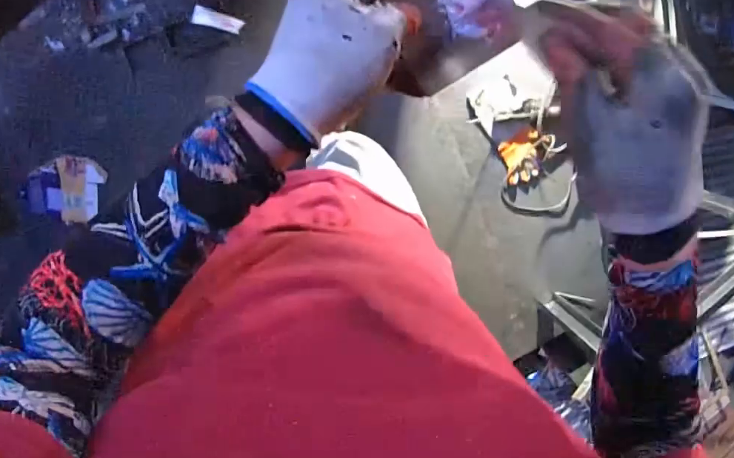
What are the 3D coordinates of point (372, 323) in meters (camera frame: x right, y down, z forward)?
(0.003, 0.056, 0.265)

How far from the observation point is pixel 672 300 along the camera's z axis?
0.237 metres

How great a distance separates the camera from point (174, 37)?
3.808 ft

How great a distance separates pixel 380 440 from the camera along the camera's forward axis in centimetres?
19.0

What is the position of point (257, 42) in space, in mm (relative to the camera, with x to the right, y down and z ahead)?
(-335, -578, 1294)

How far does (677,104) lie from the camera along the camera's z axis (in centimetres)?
17.6

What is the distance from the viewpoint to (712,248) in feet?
5.342

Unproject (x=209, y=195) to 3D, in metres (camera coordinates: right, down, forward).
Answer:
(-0.095, -0.021, 0.265)

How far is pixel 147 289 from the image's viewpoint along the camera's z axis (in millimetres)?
256

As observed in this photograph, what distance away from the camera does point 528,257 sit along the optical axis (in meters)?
1.704

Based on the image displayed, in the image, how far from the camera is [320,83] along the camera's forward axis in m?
0.243

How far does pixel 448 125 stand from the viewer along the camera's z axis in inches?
56.09
